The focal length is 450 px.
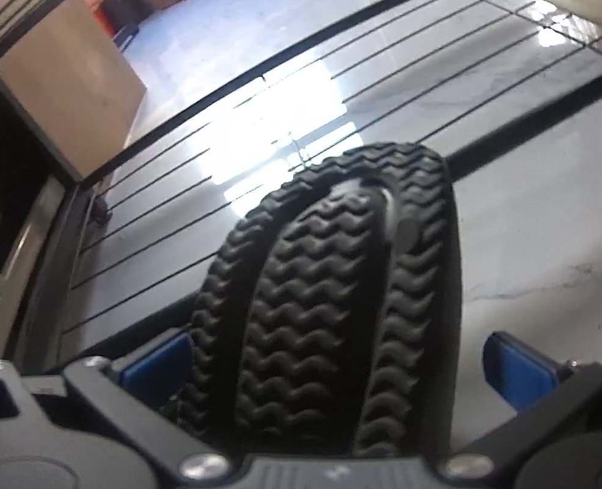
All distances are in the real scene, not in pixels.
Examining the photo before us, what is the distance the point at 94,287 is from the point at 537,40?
1.692 ft

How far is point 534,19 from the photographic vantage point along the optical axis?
0.387m

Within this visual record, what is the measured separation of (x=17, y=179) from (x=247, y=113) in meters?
0.321

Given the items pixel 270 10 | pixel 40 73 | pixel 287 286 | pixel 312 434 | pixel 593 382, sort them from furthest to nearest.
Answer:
1. pixel 270 10
2. pixel 40 73
3. pixel 287 286
4. pixel 312 434
5. pixel 593 382

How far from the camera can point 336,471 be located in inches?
2.35

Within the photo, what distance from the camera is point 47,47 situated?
57.0cm

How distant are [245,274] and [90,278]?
1.071 feet

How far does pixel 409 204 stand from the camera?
16.5 centimetres

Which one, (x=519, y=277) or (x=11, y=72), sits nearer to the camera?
(x=519, y=277)

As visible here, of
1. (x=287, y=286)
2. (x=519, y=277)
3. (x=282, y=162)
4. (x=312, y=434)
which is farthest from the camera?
(x=282, y=162)

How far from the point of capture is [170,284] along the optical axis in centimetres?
37.7

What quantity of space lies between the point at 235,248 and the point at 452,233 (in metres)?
0.103

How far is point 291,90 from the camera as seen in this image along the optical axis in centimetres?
51.7

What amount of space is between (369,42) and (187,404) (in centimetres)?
48.2

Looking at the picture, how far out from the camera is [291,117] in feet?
1.537

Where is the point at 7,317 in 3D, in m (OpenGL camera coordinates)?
(-0.296, -0.075, -0.378)

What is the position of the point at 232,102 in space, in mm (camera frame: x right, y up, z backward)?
(-93, 189, -579)

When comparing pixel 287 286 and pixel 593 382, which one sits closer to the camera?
pixel 593 382

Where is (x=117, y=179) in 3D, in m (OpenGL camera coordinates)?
(-0.265, 0.090, -0.604)

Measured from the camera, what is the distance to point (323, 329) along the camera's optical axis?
16.3cm

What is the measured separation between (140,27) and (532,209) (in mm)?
2441

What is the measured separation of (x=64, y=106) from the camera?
576 millimetres

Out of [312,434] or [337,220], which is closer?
[312,434]
